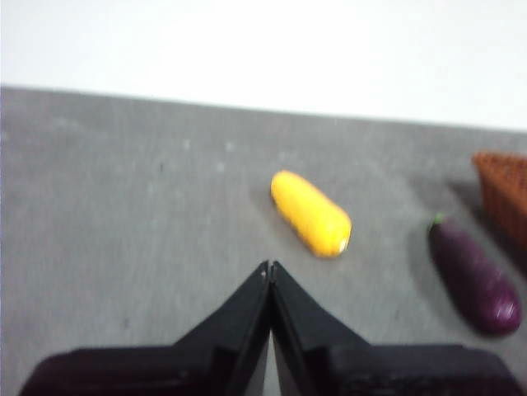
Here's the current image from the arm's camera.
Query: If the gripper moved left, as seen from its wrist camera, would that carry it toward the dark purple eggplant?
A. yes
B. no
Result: B
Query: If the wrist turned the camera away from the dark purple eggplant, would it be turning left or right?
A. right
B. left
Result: B
